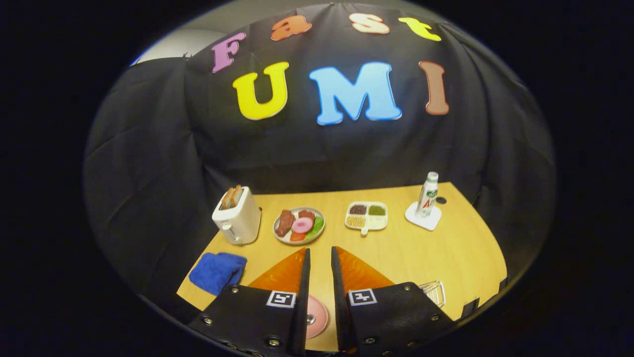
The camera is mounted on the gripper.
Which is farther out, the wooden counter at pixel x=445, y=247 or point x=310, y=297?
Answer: the wooden counter at pixel x=445, y=247
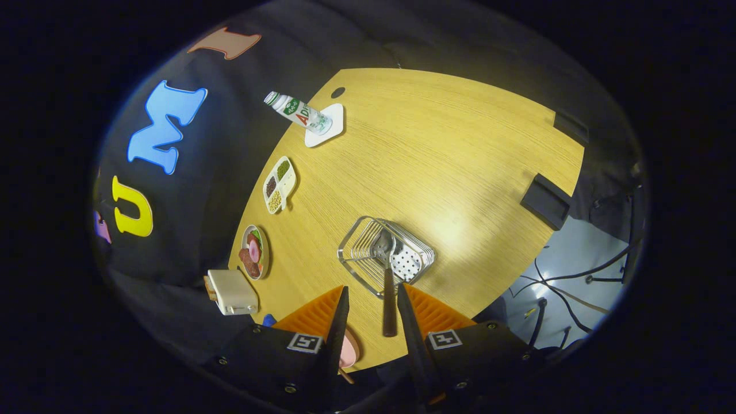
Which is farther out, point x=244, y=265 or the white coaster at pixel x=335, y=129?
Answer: point x=244, y=265
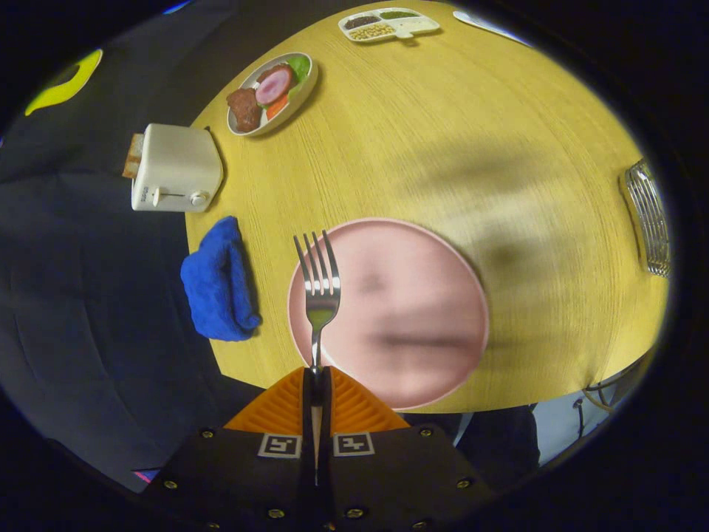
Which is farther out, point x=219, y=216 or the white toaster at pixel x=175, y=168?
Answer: point x=219, y=216
